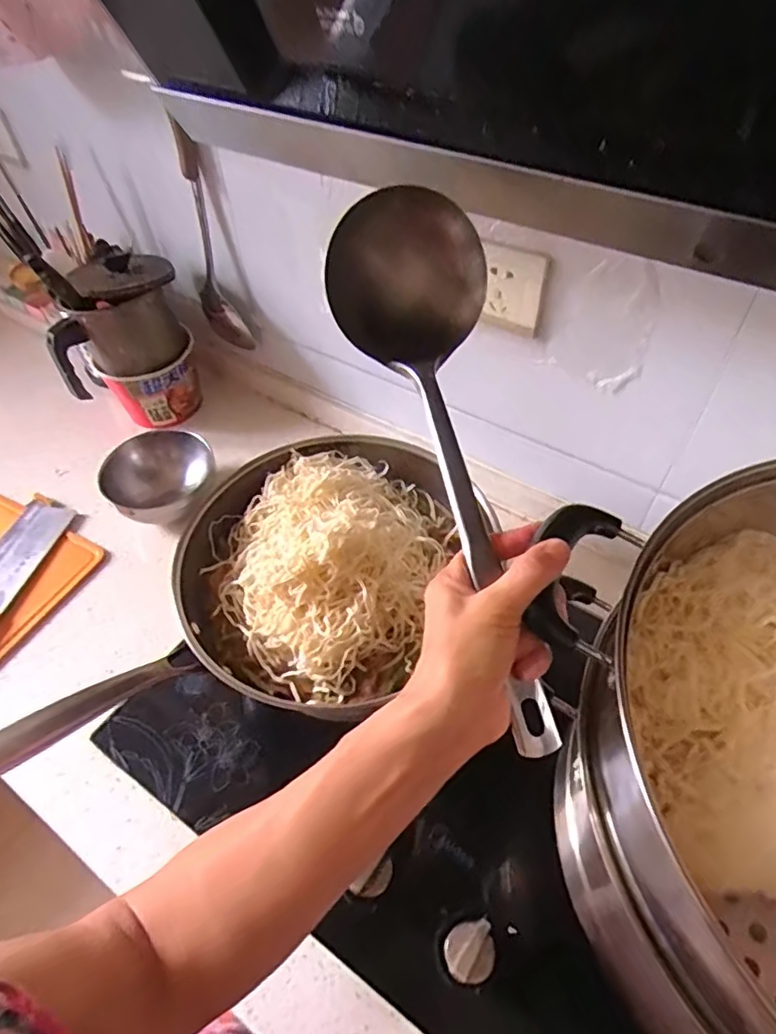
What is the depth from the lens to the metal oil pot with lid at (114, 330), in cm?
80.3
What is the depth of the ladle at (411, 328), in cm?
35.9
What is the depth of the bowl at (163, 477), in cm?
77.5
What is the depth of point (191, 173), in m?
0.761
